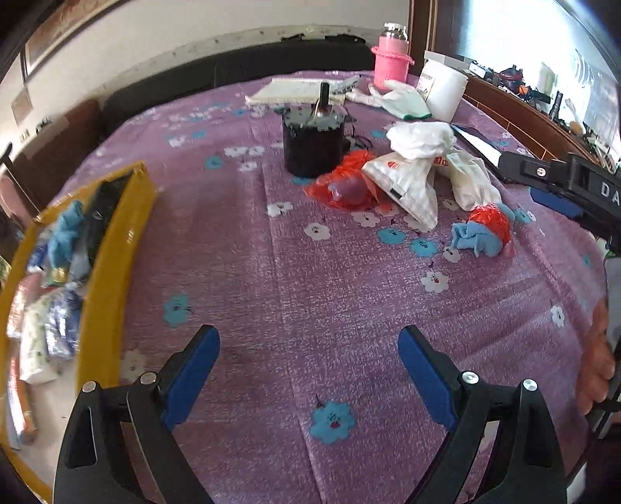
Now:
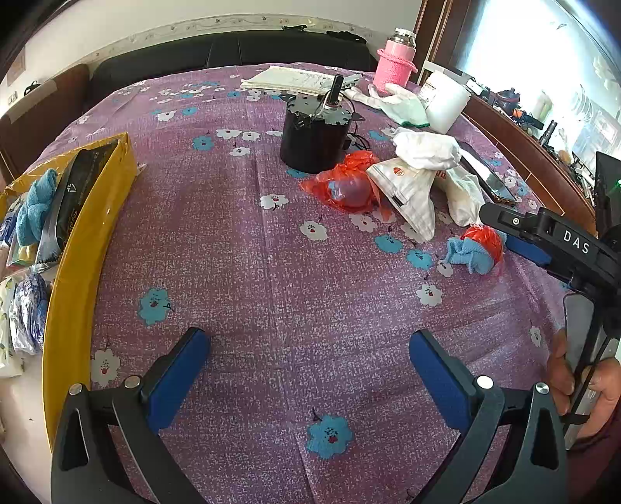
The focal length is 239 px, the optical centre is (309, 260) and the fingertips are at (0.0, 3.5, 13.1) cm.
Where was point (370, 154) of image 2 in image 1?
[366, 153]
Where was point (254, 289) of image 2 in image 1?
[262, 289]
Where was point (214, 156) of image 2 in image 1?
[224, 173]
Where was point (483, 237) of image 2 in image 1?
[487, 218]
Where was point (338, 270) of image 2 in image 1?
[340, 265]
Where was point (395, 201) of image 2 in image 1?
[393, 194]
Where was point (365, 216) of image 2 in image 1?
[367, 212]
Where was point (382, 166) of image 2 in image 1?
[376, 163]
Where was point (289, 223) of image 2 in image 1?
[294, 226]
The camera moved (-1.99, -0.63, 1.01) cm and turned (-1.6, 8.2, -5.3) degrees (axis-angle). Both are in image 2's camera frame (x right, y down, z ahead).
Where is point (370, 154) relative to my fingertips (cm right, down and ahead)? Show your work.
Match in image 1: (366, 153)
Lens distortion: small
Corrected for the turn = (366, 153) rotated by (1.6, -8.2, 5.3) degrees = (341, 152)
Parallax in x = 341 - 370 = -29 px
Pixels from centre = 341 - 309 = 32 px
Depth = (focal length * move right - pixels from centre * move ahead) / parallax = (239 * (-1.99) - 32 * 1.01) / (-29) = (-475.61 - 32.32) / (-29) = -507.93 / (-29) = 17.5 cm
Right of the camera ≈ 5.0 cm
Down from the camera ≈ -8.5 cm
Offset = (right, down, depth) - fingertips = (5.0, -8.5, 17.5) - (0.0, 3.5, 13.1) = (5.0, -12.0, 4.4) cm
Would closing now pinch that exact spot? no
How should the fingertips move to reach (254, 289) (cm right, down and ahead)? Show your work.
Match in image 1: (262, 289)
Lens distortion: small
Corrected for the turn = (262, 289) rotated by (1.6, -8.2, 5.3) degrees = (223, 277)
Parallax in x = 223 - 254 = -31 px
Pixels from centre = 223 - 309 = -86 px
Depth = (focal length * move right - pixels from centre * move ahead) / parallax = (239 * (-1.99) - (-86) * 1.01) / (-31) = (-475.61 - (-86.86)) / (-31) = -388.75 / (-31) = 12.5 cm
Right of the camera = (x - centre x) * depth / focal length = (254 - 309) * 12.5 / 239 = -2.9 cm
Down from the camera = (y - centre y) * depth / focal length = (289 - 260) * 12.5 / 239 = 1.5 cm
Offset = (right, down, depth) - fingertips = (-2.9, 1.5, 12.5) - (0.0, 3.5, 13.1) = (-2.9, -2.0, -0.6) cm
Would closing now pinch that exact spot? no
